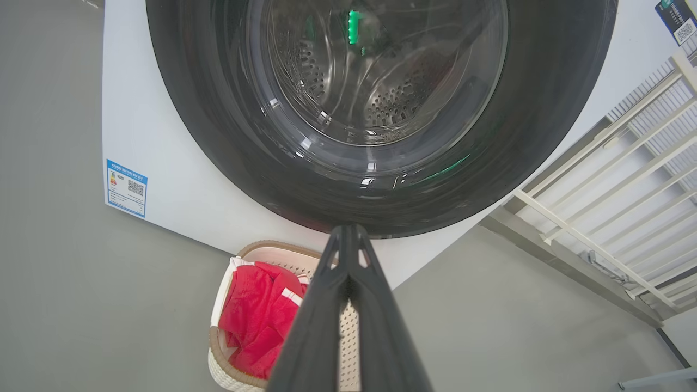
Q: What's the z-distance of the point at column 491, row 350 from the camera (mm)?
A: 801 mm
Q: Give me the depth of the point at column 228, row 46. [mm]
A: 315 mm
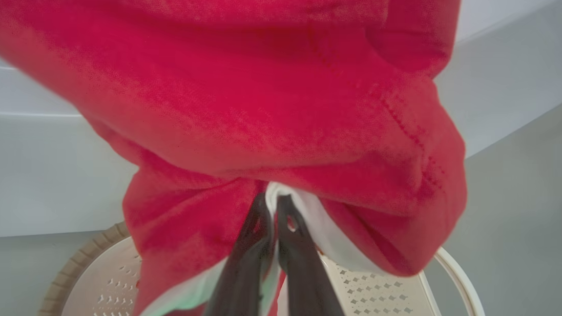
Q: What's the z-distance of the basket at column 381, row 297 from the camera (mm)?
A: 267 mm
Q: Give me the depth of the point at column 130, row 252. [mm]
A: 205 mm
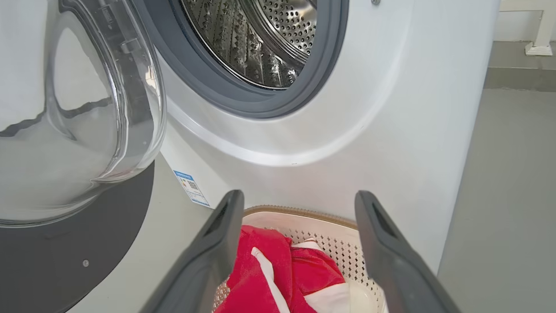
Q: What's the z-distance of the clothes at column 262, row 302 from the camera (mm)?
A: 383 mm
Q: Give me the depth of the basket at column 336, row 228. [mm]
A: 465 mm
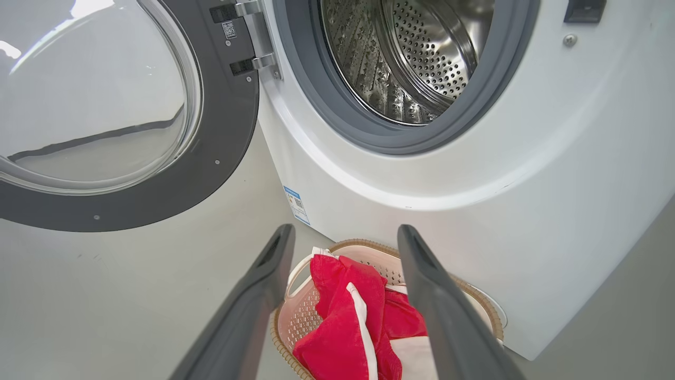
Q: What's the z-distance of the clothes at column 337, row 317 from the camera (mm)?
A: 356 mm
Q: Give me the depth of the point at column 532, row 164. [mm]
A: 242 mm
